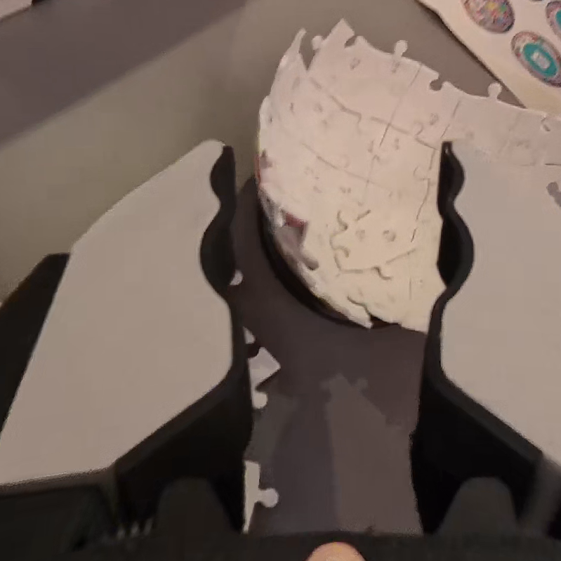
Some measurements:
So is the spot at (x=24, y=182) further from the camera than 10 in, would you say? Reply YES or NO.
Answer:
NO
So is the spot at (x=458, y=227) further from the camera than 7.7 in, would you say? Reply YES or NO.
Answer:
NO
So is the partly built puzzle ball located at (x=347, y=170) further from the camera than 20 in, would you say? Reply YES or NO.
Answer:
NO
